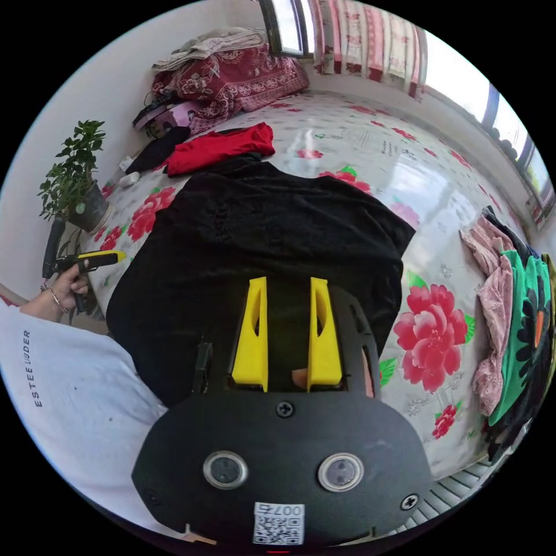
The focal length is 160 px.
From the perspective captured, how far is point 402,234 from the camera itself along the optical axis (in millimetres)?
269

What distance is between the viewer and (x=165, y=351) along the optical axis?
0.768ft

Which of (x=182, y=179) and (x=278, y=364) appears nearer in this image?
(x=278, y=364)

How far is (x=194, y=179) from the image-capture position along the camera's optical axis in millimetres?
357

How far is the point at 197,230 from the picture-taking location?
0.30 m

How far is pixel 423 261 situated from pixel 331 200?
0.764 ft

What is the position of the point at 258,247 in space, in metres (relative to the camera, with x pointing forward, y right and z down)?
(0.281, -0.037, -0.064)

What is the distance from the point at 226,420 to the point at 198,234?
1.090ft

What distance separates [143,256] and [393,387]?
0.57 m

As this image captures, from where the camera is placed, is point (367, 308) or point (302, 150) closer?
point (367, 308)

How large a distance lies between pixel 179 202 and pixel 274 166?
270 millimetres

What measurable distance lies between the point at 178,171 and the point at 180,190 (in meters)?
0.11

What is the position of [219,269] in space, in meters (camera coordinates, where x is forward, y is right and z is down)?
(0.276, -0.105, -0.025)

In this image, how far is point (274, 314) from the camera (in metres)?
0.24

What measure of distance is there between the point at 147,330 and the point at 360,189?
0.56 metres

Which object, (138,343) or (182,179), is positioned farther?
(182,179)

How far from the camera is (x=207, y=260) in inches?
11.18

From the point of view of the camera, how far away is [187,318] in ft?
0.82

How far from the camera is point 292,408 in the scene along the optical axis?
44 mm

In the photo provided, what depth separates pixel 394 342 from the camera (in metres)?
0.21

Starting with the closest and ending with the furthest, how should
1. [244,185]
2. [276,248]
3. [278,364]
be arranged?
1. [278,364]
2. [276,248]
3. [244,185]

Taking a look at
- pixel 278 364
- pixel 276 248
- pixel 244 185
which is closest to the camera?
pixel 278 364

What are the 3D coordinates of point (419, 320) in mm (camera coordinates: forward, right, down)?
(217, 246, 65)
